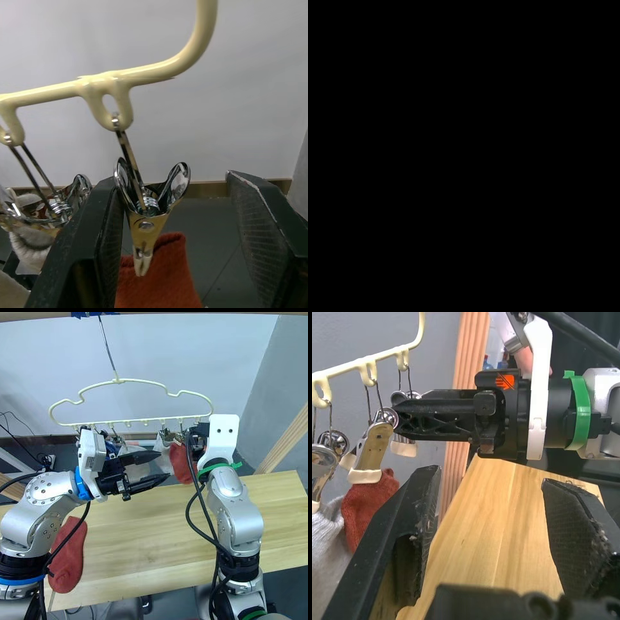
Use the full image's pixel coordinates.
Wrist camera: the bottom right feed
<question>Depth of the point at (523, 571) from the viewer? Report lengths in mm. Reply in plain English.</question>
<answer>The range from the camera to the point at (523, 571) is 363 millimetres.</answer>
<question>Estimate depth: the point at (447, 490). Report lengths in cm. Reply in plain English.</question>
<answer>In camera coordinates, the point at (447, 490) has a depth of 60.4 centimetres.</answer>
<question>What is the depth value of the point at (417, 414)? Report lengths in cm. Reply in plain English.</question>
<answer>The distance from the camera to the point at (417, 414) is 15.4 centimetres.</answer>
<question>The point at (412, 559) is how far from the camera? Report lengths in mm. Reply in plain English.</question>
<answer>The point at (412, 559) is at a depth of 65 millimetres.</answer>
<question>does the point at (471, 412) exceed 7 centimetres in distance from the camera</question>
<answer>Yes</answer>
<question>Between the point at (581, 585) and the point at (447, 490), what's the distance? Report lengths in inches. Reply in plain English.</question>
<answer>The distance from the point at (581, 585) to the point at (447, 490) is 21.3 inches.</answer>
